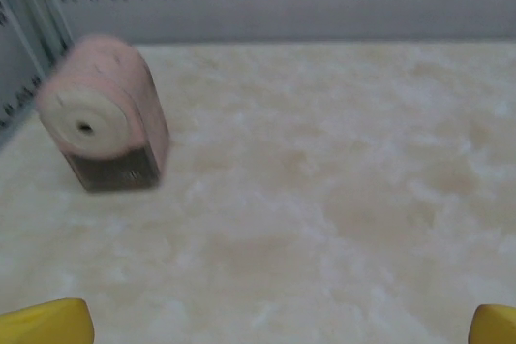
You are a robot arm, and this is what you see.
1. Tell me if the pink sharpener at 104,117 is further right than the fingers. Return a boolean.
False
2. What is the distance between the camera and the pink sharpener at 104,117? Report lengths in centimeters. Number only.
21.8
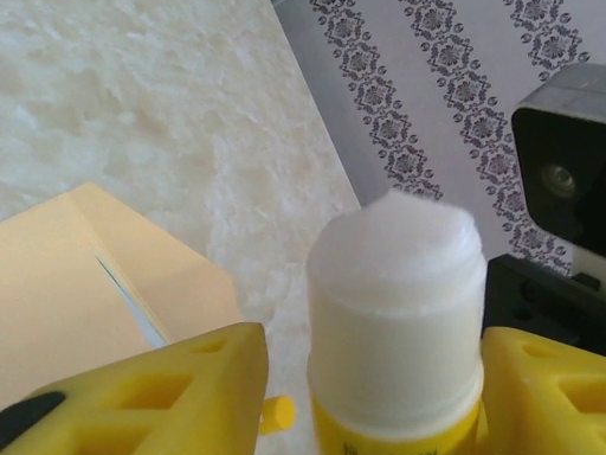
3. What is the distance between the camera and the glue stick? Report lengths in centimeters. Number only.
5.3
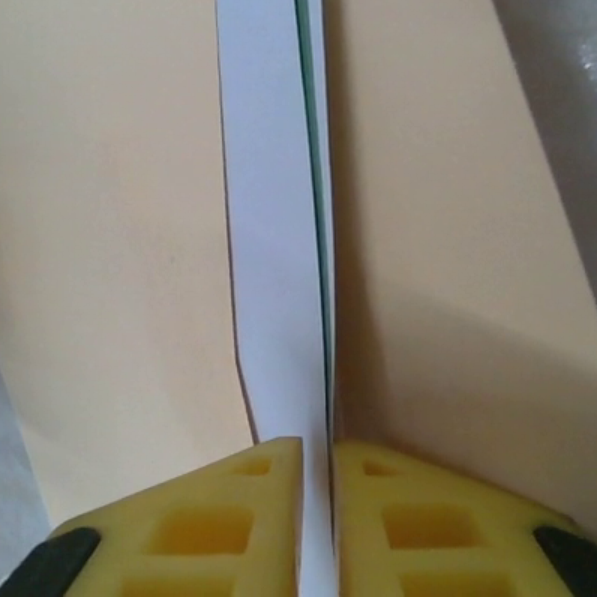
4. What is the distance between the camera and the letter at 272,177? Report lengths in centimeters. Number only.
9.0
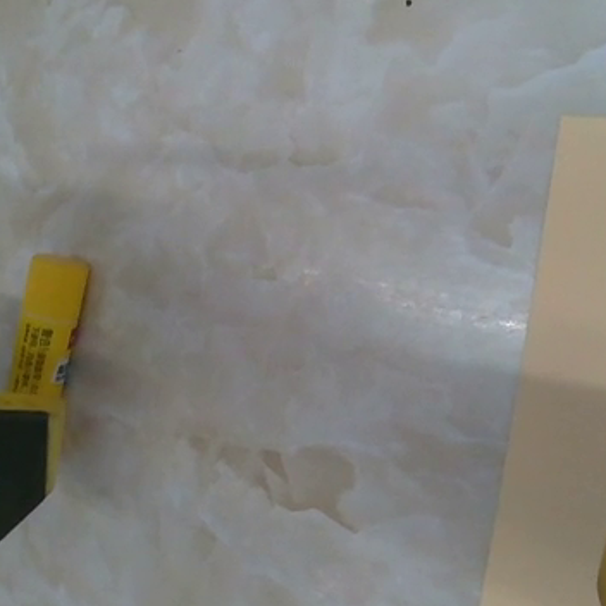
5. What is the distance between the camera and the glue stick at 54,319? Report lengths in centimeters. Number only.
29.9
